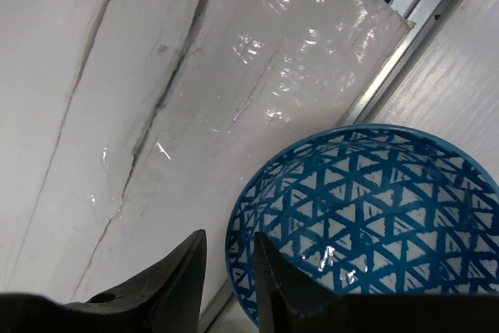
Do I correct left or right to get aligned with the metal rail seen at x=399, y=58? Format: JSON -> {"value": "right"}
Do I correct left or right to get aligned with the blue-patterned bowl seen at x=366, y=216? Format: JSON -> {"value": "right"}
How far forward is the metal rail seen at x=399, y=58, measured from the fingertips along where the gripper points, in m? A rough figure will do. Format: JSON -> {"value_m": 0.08}
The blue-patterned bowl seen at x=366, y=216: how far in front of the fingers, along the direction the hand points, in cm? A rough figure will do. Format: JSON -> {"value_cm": 3}
